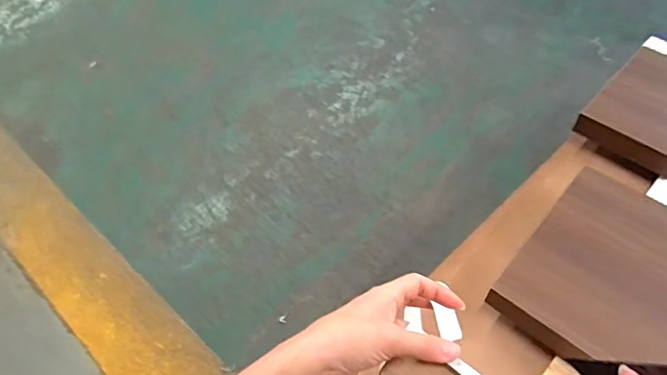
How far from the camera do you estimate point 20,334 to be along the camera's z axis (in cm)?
92.4

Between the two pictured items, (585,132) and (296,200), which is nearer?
(585,132)

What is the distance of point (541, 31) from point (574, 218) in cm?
91.3

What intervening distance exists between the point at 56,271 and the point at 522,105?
3.765 ft

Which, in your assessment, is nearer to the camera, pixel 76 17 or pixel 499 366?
pixel 499 366

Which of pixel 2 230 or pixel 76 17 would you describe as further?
pixel 76 17

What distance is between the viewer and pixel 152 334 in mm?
904

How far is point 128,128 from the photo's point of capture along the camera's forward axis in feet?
4.086

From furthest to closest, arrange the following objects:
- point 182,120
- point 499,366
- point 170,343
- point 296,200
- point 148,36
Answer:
point 148,36 → point 182,120 → point 296,200 → point 170,343 → point 499,366

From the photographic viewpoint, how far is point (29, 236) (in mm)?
1044

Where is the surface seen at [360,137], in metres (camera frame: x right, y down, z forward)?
(0.066, -0.123, 1.210)

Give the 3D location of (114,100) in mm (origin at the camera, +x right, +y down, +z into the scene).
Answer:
(-592, -235, 1304)

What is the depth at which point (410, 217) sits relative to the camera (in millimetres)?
1079

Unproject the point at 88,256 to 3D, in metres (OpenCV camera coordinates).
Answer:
(-0.501, 0.140, 0.987)

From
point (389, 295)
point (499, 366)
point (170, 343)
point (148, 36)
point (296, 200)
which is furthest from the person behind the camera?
point (148, 36)

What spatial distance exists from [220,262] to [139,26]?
0.835 m

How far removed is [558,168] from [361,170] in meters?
0.425

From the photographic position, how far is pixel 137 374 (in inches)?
34.63

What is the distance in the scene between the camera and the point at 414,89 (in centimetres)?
133.0

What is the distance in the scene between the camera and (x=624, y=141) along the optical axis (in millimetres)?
909

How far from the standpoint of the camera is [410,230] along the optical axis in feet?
3.503

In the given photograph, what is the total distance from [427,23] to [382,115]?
15.89 inches

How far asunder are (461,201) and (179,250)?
602mm
